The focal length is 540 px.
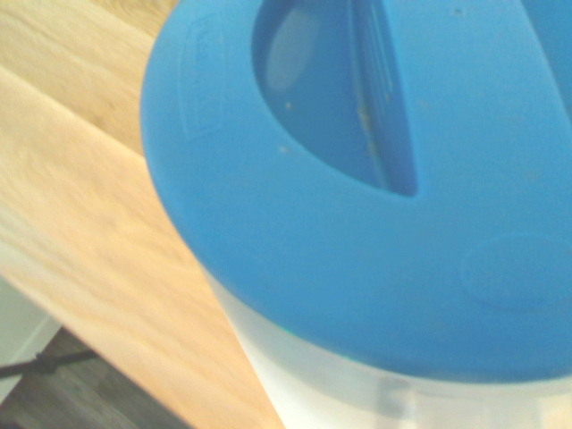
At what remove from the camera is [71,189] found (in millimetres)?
491

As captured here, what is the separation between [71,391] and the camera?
1.454m

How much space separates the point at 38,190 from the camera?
1.624 ft

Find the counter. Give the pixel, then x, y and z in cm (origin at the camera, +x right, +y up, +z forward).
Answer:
[81,215], at (-18.2, -0.6, 48.2)

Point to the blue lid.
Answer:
(375,188)

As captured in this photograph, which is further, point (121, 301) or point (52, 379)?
point (52, 379)

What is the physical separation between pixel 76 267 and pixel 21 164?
11.8 cm

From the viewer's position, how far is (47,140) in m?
0.509

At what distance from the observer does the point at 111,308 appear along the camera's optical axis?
1.489 feet

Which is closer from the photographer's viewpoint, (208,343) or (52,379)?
(208,343)

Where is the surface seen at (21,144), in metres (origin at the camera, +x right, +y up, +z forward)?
(-0.248, 0.061, 0.511)

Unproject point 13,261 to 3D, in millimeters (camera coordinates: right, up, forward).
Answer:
(-238, -45, 478)

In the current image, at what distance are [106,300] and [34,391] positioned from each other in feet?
3.953

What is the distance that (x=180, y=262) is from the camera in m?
0.458

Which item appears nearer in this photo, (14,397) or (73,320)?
(73,320)

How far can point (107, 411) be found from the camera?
1.422 m

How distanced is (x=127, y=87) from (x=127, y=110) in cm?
2.4

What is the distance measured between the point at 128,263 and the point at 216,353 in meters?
0.110

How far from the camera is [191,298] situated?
1.468 feet
